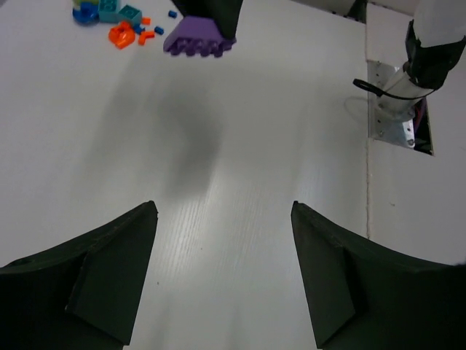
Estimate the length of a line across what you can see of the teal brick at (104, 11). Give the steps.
Actual size ≈ 3.3 cm
Edges: (98, 11), (117, 11)
Apparent size = 117 - 98 = 19 px
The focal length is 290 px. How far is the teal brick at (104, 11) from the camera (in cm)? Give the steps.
Depth = focal length · actual size / apparent size = 290 · 3.3 / 19 = 50.4 cm
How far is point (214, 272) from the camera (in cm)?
37.6
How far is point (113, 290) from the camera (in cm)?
9.9
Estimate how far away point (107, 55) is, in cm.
49.9
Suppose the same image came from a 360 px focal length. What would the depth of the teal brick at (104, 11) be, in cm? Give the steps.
Depth = focal length · actual size / apparent size = 360 · 3.3 / 19 = 62.5 cm
